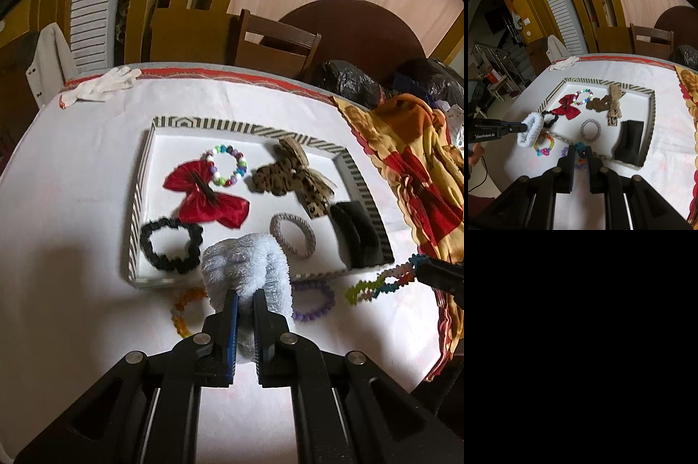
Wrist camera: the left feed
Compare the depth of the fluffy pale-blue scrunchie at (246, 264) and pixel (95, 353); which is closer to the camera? fluffy pale-blue scrunchie at (246, 264)
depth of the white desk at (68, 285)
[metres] 0.176
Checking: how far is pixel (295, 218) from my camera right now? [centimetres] 27.3
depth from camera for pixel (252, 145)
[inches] 12.8
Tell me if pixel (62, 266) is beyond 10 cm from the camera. Yep.
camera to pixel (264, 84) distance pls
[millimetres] 466
